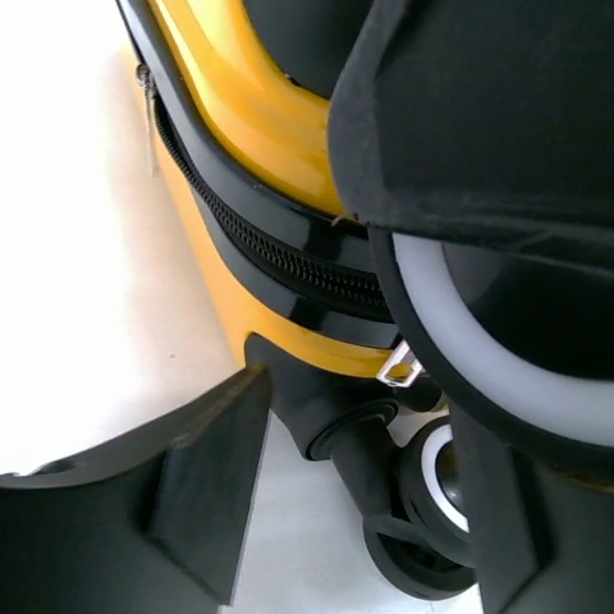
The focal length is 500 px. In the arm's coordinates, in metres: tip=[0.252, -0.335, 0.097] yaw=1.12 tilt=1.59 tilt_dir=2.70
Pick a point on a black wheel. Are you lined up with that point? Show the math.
Black wheel: pixel (416, 569)
Where the gripper would land if lowered straight down: (331, 449)
Gap right in the picture ~ 0.034 m
Gap up in the picture ~ -0.039 m
Picture right, in the arm's axes = (cos(yaw), sin(yaw)) = (cos(1.12), sin(1.12)) = (0.436, 0.900)
Picture up, in the arm's axes = (-sin(yaw), cos(yaw)) = (-0.900, 0.436)
Move = gap right * picture right + gap up * picture up = 0.034 * (0.436, 0.900) + (-0.039) * (-0.900, 0.436) = (0.050, 0.014) m
Target = tip + move = (0.252, -0.335) + (0.050, 0.014) = (0.302, -0.321) m
Distance to move = sqrt(0.050**2 + 0.014**2) = 0.052 m
Lined up (within 0.02 m)? 0.052 >= 0.02, so no
